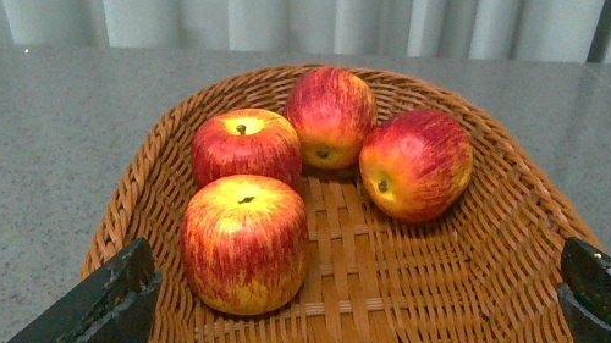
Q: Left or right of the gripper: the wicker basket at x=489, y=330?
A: right
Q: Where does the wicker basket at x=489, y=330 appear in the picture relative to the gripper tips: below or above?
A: below
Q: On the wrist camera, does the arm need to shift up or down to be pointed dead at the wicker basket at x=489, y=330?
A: down
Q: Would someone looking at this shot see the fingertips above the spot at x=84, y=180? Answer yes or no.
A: no
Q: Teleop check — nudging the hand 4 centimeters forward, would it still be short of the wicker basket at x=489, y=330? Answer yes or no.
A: yes
